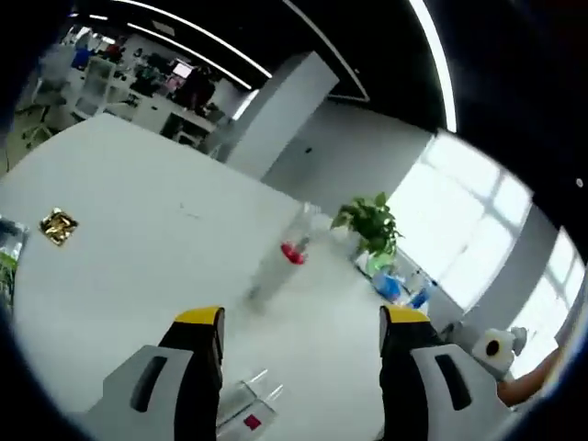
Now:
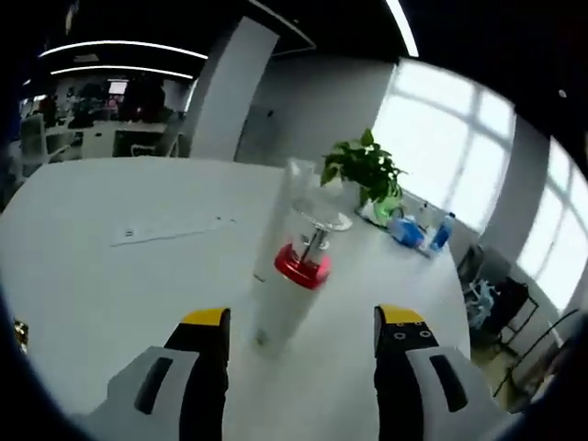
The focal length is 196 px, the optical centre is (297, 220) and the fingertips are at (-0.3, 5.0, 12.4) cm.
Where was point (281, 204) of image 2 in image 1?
[286, 233]
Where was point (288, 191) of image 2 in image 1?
[296, 224]
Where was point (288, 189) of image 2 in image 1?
[296, 222]
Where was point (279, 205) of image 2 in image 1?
[285, 233]
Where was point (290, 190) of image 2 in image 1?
[298, 224]
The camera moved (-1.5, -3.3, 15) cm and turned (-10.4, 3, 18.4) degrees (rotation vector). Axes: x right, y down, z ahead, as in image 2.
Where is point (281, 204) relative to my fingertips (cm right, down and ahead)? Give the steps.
Same point in image 1: (286, 233)
Lens distortion: small
Without the rotation = (286, 233) rotated by (10.4, -3, -18.4) degrees = (275, 202)
Disparity in x = 275 - 281 = -6 px, too small to triangulate
Estimated depth: about 18.8 cm
Right of the camera = (x - centre x) * depth / focal length = (281 - 297) * 18.8 / 196 = -1.5 cm
Down from the camera = (y - centre y) * depth / focal length = (204 - 220) * 18.8 / 196 = -1.5 cm
Offset = (right, down, depth) - fingertips = (-1.5, -1.5, 18.8) - (-0.3, 5.0, 12.4) = (-1.2, -6.5, 6.4) cm
Between the fingers? no
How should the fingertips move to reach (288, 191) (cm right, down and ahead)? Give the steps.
Same point in image 1: (296, 224)
Lens distortion: small
Without the rotation = (296, 224) rotated by (10.4, -3, -18.4) degrees = (281, 191)
Disparity in x = 281 - 288 = -7 px, too small to triangulate
Estimated depth: about 18.4 cm
Right of the camera = (x - centre x) * depth / focal length = (288 - 297) * 18.4 / 196 = -0.8 cm
Down from the camera = (y - centre y) * depth / focal length = (191 - 220) * 18.4 / 196 = -2.7 cm
Offset = (right, down, depth) - fingertips = (-0.8, -2.7, 18.4) - (-0.3, 5.0, 12.4) = (-0.5, -7.7, 6.0) cm
Between the fingers? no
